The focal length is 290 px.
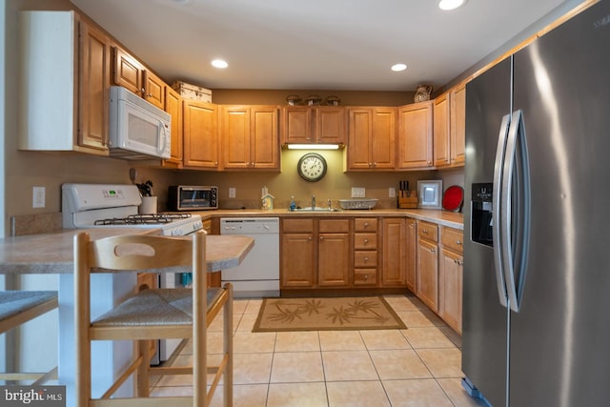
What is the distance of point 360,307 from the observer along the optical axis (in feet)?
9.29

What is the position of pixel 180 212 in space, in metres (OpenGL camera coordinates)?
(-1.36, -0.09, -3.13)

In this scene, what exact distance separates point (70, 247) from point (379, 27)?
7.98 ft

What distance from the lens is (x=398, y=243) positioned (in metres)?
3.10

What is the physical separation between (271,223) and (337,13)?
6.42 ft

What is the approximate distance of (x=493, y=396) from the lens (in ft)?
4.49

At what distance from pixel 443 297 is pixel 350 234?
1.09 metres

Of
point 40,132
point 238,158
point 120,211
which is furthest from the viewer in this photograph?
point 238,158

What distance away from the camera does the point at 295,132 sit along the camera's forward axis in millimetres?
3334

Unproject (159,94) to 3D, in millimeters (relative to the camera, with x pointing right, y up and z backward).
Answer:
(-1322, 988, -2609)

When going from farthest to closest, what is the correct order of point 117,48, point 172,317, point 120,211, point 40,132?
point 120,211
point 117,48
point 40,132
point 172,317

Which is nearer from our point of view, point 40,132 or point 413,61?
point 40,132

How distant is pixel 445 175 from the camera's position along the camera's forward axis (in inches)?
135

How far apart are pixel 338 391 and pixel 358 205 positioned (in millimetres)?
2128

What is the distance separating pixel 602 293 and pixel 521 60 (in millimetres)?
917

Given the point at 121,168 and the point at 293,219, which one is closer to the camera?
the point at 121,168

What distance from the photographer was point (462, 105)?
258 cm

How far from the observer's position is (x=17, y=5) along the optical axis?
4.99 ft

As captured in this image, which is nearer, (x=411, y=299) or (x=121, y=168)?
(x=121, y=168)

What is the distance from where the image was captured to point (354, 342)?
2168 millimetres

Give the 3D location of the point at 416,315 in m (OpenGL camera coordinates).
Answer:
(1.03, -1.03, -2.65)

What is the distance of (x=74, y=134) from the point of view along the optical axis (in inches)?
61.4

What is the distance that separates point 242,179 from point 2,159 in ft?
7.61
